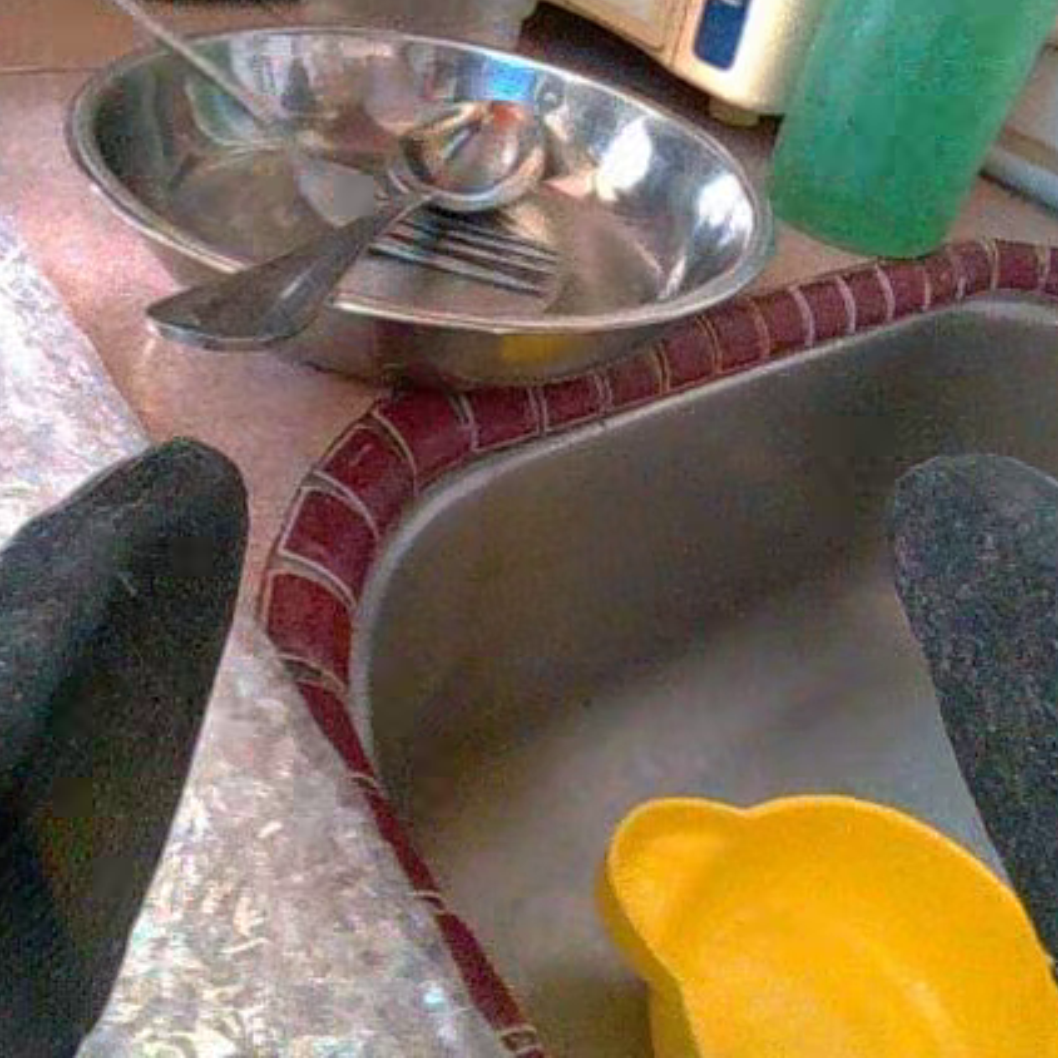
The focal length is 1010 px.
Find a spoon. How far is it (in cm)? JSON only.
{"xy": [470, 161], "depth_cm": 27.3}
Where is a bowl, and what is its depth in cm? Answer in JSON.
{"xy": [653, 224], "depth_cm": 26.2}
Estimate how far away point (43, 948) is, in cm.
6.2
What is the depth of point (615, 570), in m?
0.27
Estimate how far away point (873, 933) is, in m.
0.26
